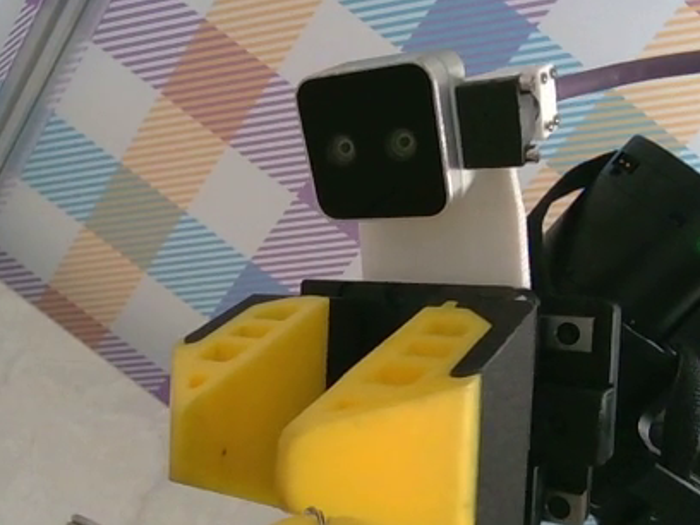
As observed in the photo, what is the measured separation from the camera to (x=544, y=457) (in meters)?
0.179

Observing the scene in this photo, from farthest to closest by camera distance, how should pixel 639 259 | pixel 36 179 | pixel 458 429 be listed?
pixel 36 179
pixel 639 259
pixel 458 429

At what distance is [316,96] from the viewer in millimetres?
190

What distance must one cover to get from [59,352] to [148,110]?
26.6 cm

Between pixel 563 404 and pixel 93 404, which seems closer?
pixel 563 404

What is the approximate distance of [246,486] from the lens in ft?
0.468

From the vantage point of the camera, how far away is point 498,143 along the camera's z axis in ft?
0.596

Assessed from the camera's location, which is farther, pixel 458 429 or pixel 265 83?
pixel 265 83

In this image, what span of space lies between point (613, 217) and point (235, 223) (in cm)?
53.1

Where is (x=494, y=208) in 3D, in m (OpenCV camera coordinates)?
(0.040, -0.015, 0.192)

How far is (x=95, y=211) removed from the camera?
73.9 centimetres

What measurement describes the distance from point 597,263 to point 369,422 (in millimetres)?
149

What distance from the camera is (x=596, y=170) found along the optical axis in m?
0.260

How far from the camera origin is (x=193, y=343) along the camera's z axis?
0.515 ft

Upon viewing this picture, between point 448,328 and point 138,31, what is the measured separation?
631mm

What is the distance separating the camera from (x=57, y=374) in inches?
25.07

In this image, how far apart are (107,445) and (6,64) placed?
39.1 cm

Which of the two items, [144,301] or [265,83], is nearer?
[265,83]

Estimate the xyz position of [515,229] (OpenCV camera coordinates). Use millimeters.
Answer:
(46, -9, 191)

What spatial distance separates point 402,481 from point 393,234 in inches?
4.03

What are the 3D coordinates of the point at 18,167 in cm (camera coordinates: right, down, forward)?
(-36.8, -10.6, 73.4)

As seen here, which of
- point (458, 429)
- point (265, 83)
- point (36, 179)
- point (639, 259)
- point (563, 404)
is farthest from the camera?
point (36, 179)

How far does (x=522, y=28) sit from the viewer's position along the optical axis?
2.087 ft
